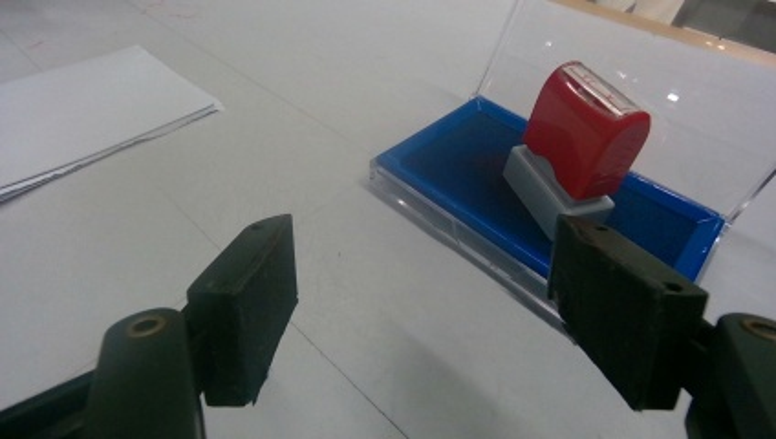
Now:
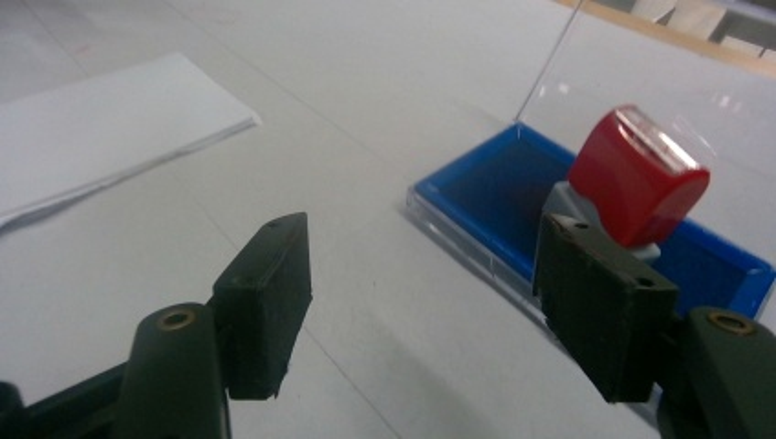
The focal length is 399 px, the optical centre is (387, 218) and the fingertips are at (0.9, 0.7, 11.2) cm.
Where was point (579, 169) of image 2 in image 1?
[532, 129]
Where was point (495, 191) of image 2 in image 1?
[456, 160]
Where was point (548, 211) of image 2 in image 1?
[508, 175]
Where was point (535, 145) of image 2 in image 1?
[495, 116]
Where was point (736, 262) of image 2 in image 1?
[686, 213]
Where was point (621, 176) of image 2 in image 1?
[570, 129]
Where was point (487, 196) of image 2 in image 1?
[449, 166]
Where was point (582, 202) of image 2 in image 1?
[539, 162]
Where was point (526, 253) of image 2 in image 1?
[488, 215]
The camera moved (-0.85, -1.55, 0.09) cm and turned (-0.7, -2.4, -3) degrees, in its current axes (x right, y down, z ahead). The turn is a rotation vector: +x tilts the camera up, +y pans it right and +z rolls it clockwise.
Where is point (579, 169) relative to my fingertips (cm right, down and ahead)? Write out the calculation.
Match in image 1: (532, 129)
Lens distortion: small
With the camera's turn undone = (532, 129) rotated by (0.7, 2.4, 3) degrees = (556, 131)
Shift in y = 131 − 169 = -38 px
Pixels from centre = 131 − 218 = -87 px
Depth = (focal length × move down − pixels from centre × move ahead) / shift = (399 × (-1.55) − (-87) × 0.09) / (-38) = (-618.45 − (-7.83)) / (-38) = -610.62 / (-38) = 16.1 cm
Right of the camera = (x − centre x) × depth / focal length = (579 − 387) × 16.1 / 399 = 7.7 cm
Down from the camera = (y − centre y) × depth / focal length = (169 − 218) × 16.1 / 399 = -2.0 cm
From the fingertips = (right, down, depth) − fingertips = (7.7, -2.0, 16.1) − (0.9, 0.7, 11.2) = (6.8, -2.7, 4.9) cm
Between the fingers? no
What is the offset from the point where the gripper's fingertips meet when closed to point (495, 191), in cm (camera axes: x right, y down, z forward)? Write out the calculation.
Match in image 1: (456, 160)
Lens distortion: small
With the camera's turn undone = (456, 160) rotated by (0.7, 2.4, 3) degrees = (477, 159)
Shift in y = 159 − 191 = -32 px
Pixels from centre = 159 − 218 = -59 px
Depth = (focal length × move down − pixels from centre × move ahead) / shift = (399 × (-1.55) − (-59) × 0.09) / (-32) = (-618.45 − (-5.31)) / (-32) = -613.14 / (-32) = 19.2 cm
Right of the camera = (x − centre x) × depth / focal length = (495 − 387) × 19.2 / 399 = 5.2 cm
Down from the camera = (y − centre y) × depth / focal length = (191 − 218) × 19.2 / 399 = -1.3 cm
From the fingertips = (right, down, depth) − fingertips = (5.2, -1.3, 19.2) − (0.9, 0.7, 11.2) = (4.3, -2.0, 8.0) cm
Between the fingers? no
